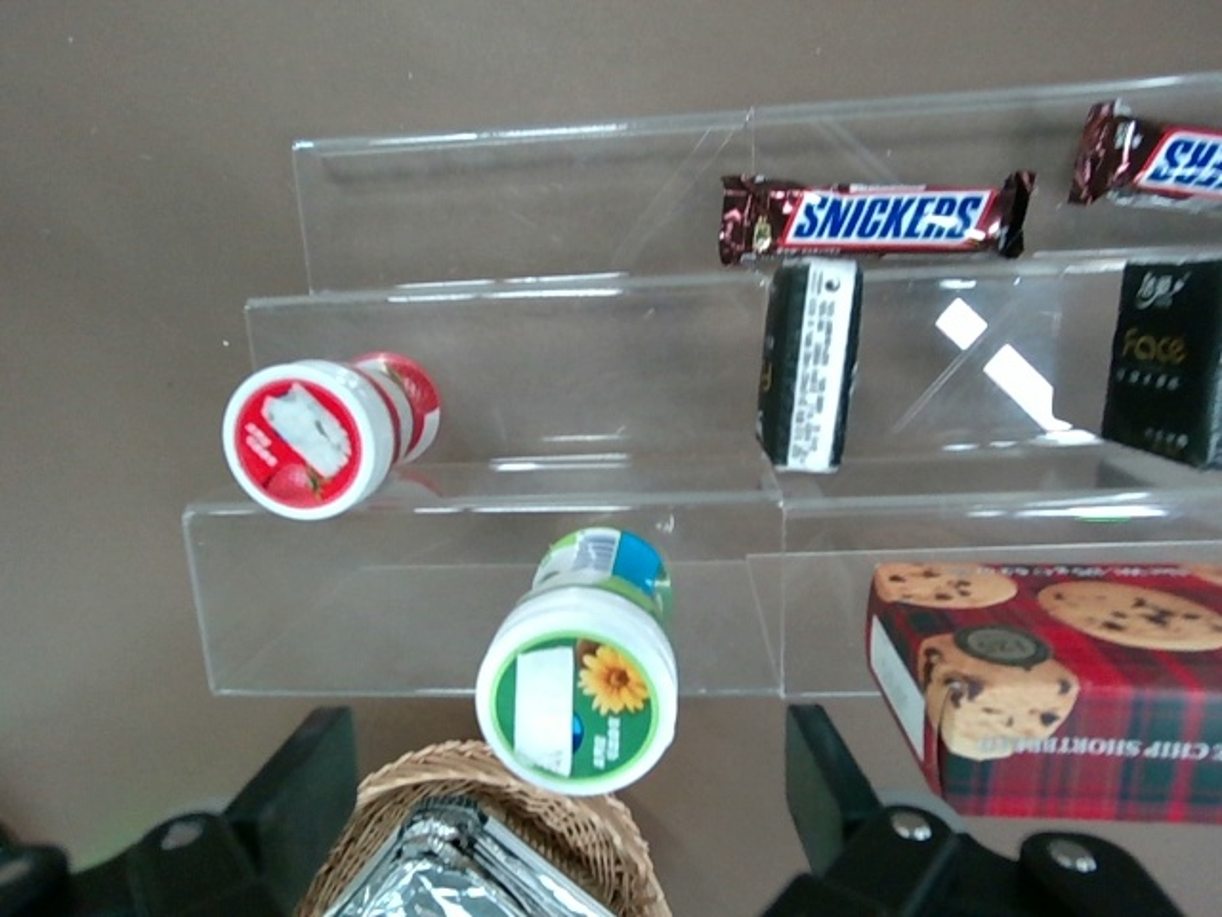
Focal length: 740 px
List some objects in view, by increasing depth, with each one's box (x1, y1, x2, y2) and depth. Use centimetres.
1. red plaid cookie box: [867, 562, 1222, 823], 18.6 cm
2. red white gum bottle: [223, 352, 439, 520], 25.0 cm
3. black box: [758, 258, 861, 472], 25.9 cm
4. black box: [1102, 260, 1222, 468], 27.2 cm
5. Snickers chocolate bar: [1069, 99, 1222, 210], 33.0 cm
6. Snickers chocolate bar: [720, 172, 1035, 264], 34.9 cm
7. silver foil packet: [325, 797, 613, 917], 37.2 cm
8. clear acrylic display stand: [185, 75, 1222, 695], 40.7 cm
9. woven wicker basket: [296, 741, 670, 917], 42.8 cm

